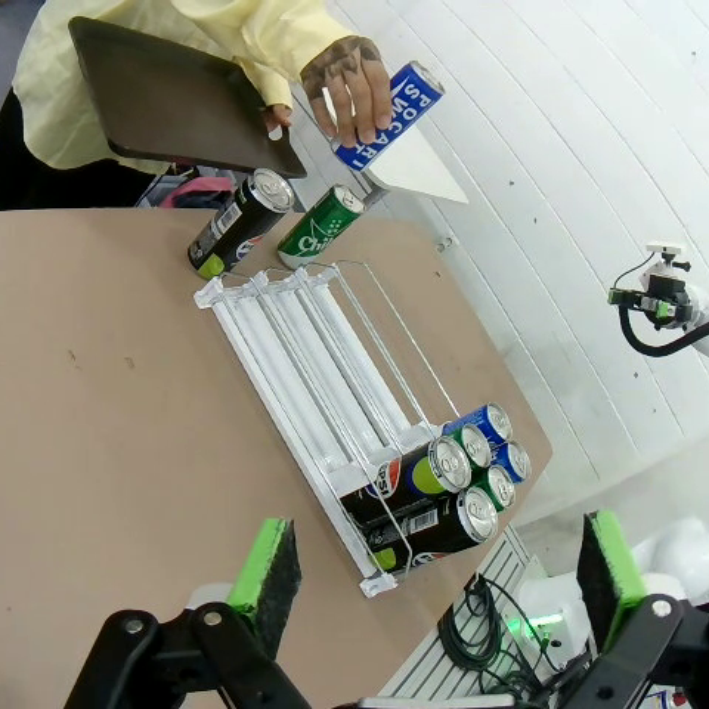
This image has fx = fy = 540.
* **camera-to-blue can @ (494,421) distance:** 615mm
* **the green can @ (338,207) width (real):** 48mm
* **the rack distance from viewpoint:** 654mm
